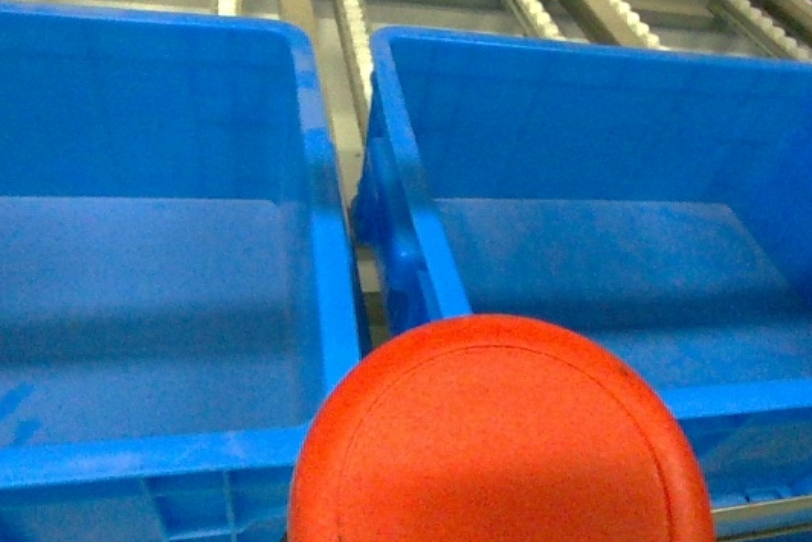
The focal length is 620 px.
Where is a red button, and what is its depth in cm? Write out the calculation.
Position in the image: (502, 483)
Edges: (293, 477), (702, 477)
Apparent span = 702 - 293 = 409 px
Physical span ≈ 4.3 cm
Distance = focal length · physical span / apparent span = 620 · 4.3 / 409 = 6.5 cm
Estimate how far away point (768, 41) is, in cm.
108.4
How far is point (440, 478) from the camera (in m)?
0.067
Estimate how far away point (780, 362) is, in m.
0.523
